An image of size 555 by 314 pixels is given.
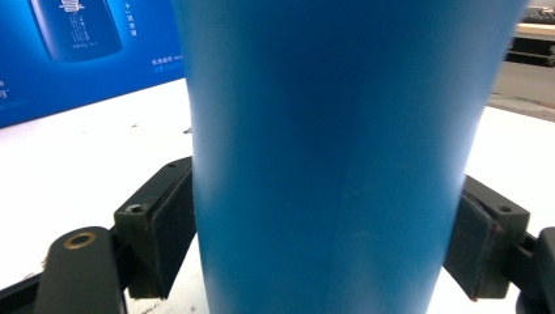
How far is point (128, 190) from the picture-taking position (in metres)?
0.189

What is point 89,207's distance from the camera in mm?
176

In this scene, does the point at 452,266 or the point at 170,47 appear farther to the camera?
the point at 170,47

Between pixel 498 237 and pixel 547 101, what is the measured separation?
4.314 ft

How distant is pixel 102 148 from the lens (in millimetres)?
232

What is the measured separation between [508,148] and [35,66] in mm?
420

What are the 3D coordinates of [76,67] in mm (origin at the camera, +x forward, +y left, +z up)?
(282, 200, 89)

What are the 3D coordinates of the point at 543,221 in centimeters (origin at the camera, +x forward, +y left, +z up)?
(16.6, -15.7, -3.8)

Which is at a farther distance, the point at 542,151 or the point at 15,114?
the point at 15,114

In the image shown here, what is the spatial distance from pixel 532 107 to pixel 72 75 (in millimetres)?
1378

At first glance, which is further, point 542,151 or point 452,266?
point 542,151

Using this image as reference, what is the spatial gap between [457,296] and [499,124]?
213 mm

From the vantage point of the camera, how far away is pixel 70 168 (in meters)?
0.210

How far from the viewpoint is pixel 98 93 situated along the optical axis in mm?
306

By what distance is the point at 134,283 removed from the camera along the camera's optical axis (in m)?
0.069

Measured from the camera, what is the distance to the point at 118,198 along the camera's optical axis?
0.183 meters

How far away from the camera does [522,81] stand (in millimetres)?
1030

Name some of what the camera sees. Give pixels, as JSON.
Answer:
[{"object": "blue bottle", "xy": [327, 157]}]
